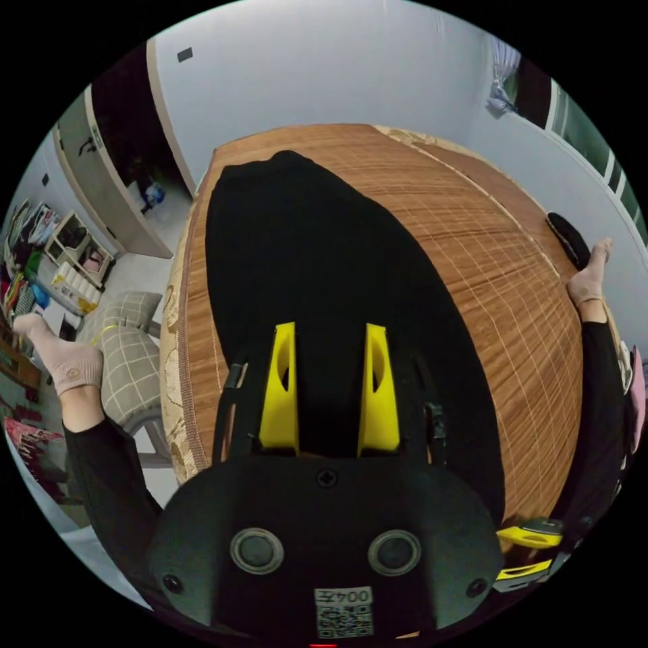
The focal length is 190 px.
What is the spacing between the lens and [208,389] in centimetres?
18.5

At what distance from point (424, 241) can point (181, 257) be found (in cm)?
40.9

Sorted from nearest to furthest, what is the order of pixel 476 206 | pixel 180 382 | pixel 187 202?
pixel 180 382 → pixel 476 206 → pixel 187 202

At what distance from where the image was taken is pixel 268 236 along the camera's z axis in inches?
9.59

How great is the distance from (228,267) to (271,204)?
147 millimetres

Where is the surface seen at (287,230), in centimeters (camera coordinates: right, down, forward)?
(-5.7, -14.3, 24.7)

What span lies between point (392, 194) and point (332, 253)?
0.251 m

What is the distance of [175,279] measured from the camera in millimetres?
241

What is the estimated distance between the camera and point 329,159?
1.361ft

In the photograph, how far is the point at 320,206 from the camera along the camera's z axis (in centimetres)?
27.3

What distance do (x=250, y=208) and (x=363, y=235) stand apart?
20.5 centimetres

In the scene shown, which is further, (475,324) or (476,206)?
(476,206)

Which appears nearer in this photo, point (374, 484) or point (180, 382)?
point (374, 484)

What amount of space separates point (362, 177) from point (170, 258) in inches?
57.56

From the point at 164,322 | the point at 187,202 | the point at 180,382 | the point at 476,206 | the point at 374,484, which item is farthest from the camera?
the point at 187,202

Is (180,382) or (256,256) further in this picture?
(256,256)

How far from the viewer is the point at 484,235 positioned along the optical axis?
29.1 cm

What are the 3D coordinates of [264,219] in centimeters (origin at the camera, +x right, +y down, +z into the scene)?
(-10.1, -17.7, 26.2)

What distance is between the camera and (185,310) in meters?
0.214

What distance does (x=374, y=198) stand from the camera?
31.4 centimetres

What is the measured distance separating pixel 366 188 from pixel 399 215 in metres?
0.111

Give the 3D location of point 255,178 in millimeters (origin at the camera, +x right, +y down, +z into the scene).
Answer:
(-165, -346, 333)

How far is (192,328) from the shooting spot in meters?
0.207
